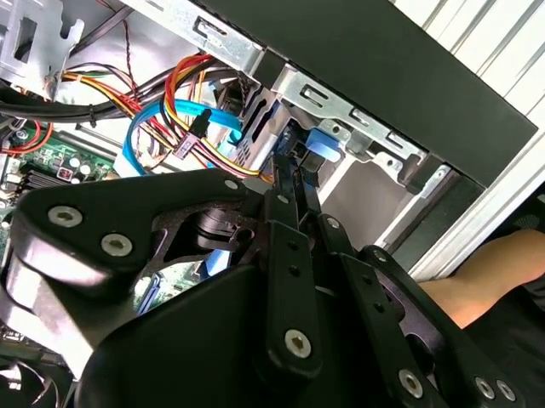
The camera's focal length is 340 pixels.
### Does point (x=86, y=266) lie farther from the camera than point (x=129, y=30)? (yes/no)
no

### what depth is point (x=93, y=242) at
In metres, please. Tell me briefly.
The camera's distance to point (x=93, y=242) comes out to 0.067 m.

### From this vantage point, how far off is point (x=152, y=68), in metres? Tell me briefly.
The camera sees point (x=152, y=68) at a depth of 0.275 m.

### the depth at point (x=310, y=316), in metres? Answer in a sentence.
From the viewpoint of this photo, point (x=310, y=316) is 0.072 m away.

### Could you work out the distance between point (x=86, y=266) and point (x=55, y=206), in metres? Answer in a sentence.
Taking depth into account, point (x=86, y=266) and point (x=55, y=206) are 0.017 m apart.

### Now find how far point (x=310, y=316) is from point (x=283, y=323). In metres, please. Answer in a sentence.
Measured point to point, point (x=283, y=323) and point (x=310, y=316) are 0.008 m apart.

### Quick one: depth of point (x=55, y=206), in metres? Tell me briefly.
The distance from the camera to point (x=55, y=206) is 0.071 m.

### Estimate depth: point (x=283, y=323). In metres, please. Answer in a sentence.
Relative to the camera, point (x=283, y=323) sits at a depth of 0.067 m.

